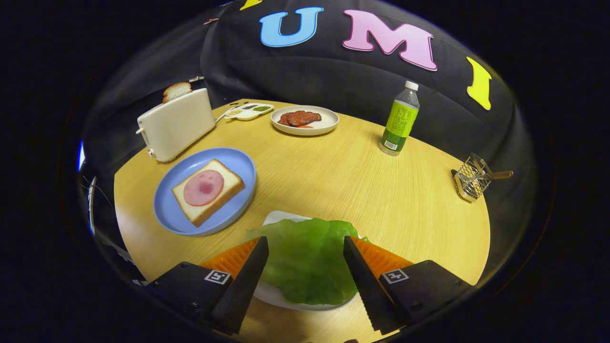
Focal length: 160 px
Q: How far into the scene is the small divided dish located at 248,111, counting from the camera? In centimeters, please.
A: 49.0 centimeters.
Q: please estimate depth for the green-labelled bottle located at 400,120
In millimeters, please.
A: 281 millimeters.
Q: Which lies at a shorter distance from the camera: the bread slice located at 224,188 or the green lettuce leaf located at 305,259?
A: The green lettuce leaf.
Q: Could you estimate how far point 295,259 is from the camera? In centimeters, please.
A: 14.2 centimeters.
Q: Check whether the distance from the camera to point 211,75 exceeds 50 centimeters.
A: Yep.
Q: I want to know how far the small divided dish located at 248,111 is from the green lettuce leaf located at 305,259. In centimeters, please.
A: 55.7 centimeters.
